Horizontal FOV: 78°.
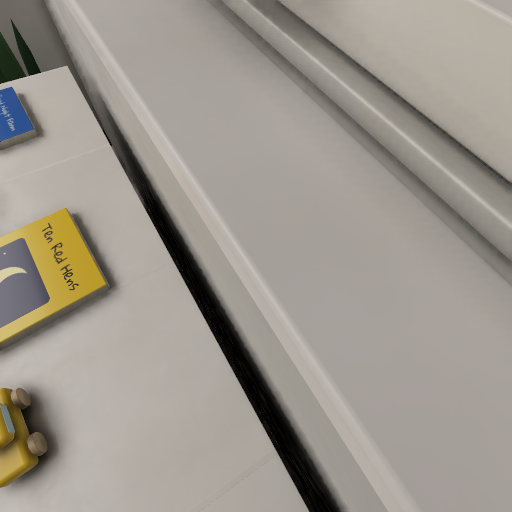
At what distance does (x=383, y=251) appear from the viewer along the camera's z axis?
116 millimetres

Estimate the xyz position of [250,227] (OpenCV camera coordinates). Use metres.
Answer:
(-0.002, -0.011, 0.119)

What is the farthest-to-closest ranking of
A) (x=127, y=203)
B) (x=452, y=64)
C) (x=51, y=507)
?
(x=127, y=203) → (x=51, y=507) → (x=452, y=64)

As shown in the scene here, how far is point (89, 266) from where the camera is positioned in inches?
18.48

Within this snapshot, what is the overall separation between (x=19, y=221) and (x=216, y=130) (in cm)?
53.6

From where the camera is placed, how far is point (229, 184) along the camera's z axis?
0.130m

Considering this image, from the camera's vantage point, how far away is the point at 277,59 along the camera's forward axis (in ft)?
0.577

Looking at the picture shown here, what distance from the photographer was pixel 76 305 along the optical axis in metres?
0.451

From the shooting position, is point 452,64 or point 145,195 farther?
point 145,195

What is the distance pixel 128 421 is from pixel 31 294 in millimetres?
227

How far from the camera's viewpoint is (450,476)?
83mm

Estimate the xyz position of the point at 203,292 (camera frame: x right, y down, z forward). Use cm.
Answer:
(-11.8, 8.2, 71.0)

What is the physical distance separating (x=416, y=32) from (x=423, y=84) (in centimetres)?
1.9

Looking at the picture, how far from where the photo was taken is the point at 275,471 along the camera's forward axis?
0.367 m

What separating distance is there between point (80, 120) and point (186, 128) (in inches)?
25.32

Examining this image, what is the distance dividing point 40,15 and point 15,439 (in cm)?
120.8

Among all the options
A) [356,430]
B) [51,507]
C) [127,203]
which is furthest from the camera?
[127,203]

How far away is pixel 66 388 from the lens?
405 mm

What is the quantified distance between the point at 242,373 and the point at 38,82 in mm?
826

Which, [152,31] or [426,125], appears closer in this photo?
[426,125]

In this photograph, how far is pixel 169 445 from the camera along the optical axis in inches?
14.85

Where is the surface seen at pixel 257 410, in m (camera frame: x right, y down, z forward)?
(0.004, 0.423, 0.864)

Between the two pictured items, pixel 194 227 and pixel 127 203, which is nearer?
pixel 194 227
